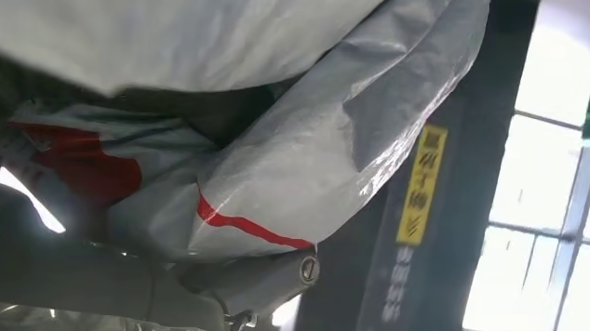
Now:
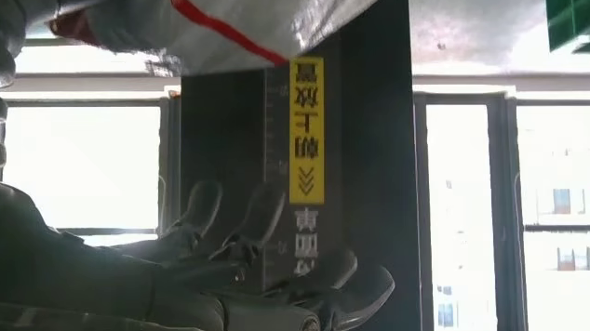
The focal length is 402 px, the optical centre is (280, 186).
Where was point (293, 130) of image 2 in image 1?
[412, 185]
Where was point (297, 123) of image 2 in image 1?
[416, 180]
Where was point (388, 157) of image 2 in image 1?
[472, 218]
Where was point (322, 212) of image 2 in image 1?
[418, 248]
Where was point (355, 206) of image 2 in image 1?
[441, 251]
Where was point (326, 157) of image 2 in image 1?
[431, 206]
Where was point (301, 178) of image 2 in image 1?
[409, 224]
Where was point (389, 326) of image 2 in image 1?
out of view
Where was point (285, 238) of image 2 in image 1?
[387, 266]
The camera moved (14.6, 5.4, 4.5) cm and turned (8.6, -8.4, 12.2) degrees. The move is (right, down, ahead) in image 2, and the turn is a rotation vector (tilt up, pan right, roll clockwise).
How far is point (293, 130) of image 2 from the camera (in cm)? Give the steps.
In image 1: (412, 185)
Lens distortion: small
Corrected for the turn = (412, 185) rotated by (-8.6, 8.4, -12.2) degrees = (485, 211)
Parallax in x = 485 - 293 = 192 px
Pixels from centre = 485 - 280 = 205 px
Depth = (focal length * move right - pixels from centre * move ahead) / parallax = (402 * 14.6 - 205 * 4.5) / 192 = (5869.2 - 922.5) / 192 = 4946.7 / 192 = 25.8 cm
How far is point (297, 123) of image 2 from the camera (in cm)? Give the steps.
In image 1: (416, 180)
Lens distortion: small
Corrected for the turn = (416, 180) rotated by (-8.6, 8.4, -12.2) degrees = (488, 205)
Parallax in x = 488 - 297 = 191 px
Pixels from centre = 488 - 280 = 208 px
Depth = (focal length * move right - pixels from centre * move ahead) / parallax = (402 * 14.6 - 208 * 4.5) / 191 = (5869.2 - 936) / 191 = 4933.2 / 191 = 25.8 cm
